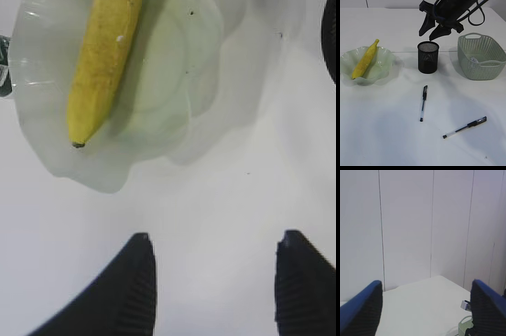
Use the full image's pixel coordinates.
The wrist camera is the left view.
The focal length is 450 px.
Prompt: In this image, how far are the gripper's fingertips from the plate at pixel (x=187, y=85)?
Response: 10.1 inches

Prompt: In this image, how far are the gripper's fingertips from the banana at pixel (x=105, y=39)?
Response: 11.3 inches

